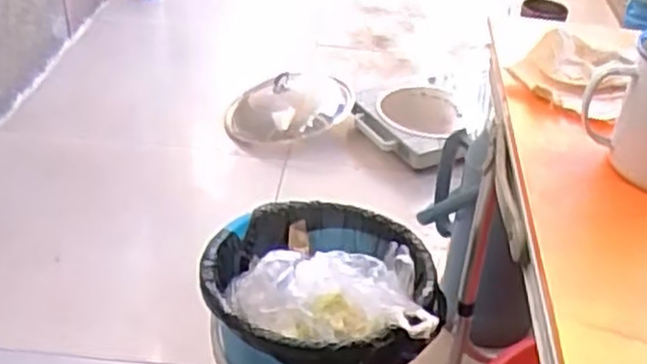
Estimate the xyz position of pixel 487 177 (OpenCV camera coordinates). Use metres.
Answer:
(0.193, -0.003, 0.880)

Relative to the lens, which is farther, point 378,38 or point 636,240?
point 378,38

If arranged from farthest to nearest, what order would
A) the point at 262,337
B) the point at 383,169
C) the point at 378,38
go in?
the point at 378,38 > the point at 383,169 > the point at 262,337

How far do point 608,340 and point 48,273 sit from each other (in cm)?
108.1

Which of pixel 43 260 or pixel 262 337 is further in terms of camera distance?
pixel 43 260

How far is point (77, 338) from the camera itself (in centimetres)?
123.9

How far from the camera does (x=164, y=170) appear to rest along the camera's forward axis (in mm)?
1555

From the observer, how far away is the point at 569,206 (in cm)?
54.0

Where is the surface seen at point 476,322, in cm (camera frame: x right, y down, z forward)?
(22.3, 20.4, 107.4)

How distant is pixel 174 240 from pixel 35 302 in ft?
0.814

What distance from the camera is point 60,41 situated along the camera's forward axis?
1984mm

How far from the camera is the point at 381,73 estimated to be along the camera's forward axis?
6.245 feet

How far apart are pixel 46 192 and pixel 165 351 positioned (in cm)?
48.1

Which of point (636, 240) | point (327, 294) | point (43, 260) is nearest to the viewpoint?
point (636, 240)

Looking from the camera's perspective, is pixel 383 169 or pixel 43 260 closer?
pixel 43 260

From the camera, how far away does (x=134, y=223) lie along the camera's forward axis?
4.683ft

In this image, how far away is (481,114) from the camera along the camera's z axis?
5.137 ft

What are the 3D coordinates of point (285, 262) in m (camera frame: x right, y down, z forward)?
(-0.044, 0.099, 0.922)

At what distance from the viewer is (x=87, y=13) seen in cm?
204.1

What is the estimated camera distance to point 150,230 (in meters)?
1.386

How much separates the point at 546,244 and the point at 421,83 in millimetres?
1258

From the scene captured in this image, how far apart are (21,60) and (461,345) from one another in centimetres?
119.3

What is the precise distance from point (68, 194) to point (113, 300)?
329 mm
